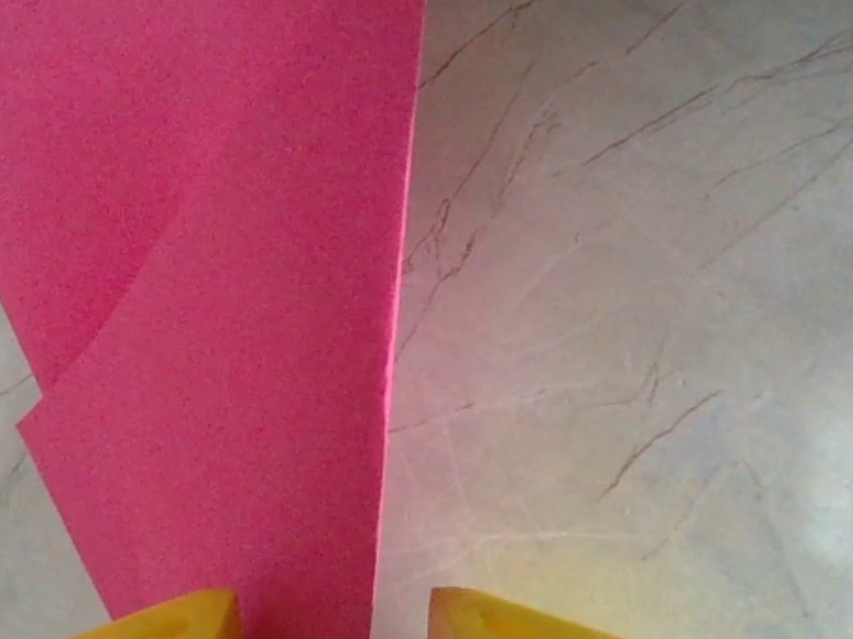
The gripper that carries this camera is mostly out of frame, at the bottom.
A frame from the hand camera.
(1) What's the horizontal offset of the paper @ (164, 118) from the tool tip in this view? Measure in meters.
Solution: 0.026 to the left
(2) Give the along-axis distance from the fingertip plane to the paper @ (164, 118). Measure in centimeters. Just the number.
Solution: 5.0
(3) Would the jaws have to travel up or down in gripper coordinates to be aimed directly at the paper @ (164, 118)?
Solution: up
